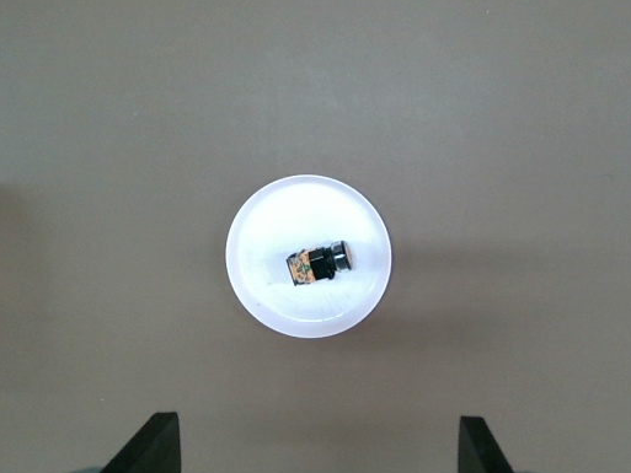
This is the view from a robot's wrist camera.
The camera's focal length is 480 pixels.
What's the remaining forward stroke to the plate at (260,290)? roughly 39.0 cm
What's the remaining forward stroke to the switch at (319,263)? roughly 35.9 cm
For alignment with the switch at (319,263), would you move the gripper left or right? left
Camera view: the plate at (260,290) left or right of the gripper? left
